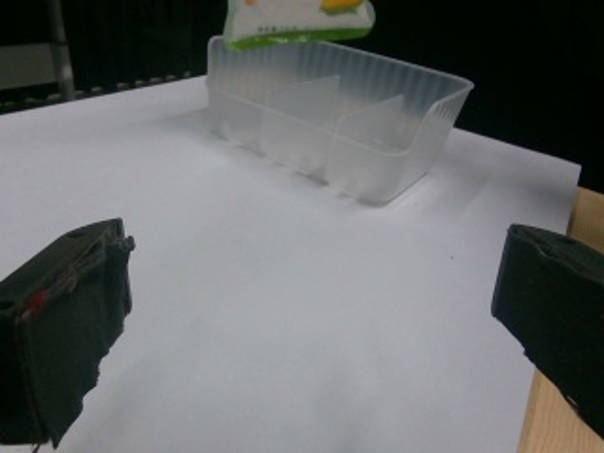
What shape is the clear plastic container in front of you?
Rectangular, open-topped box

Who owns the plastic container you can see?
I can't tell from the photo

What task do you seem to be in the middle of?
Possibly putting a packet into or taking it from a container

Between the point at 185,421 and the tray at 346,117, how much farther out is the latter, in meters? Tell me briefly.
It's 0.178 m farther away.

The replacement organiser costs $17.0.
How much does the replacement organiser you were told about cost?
$17.0

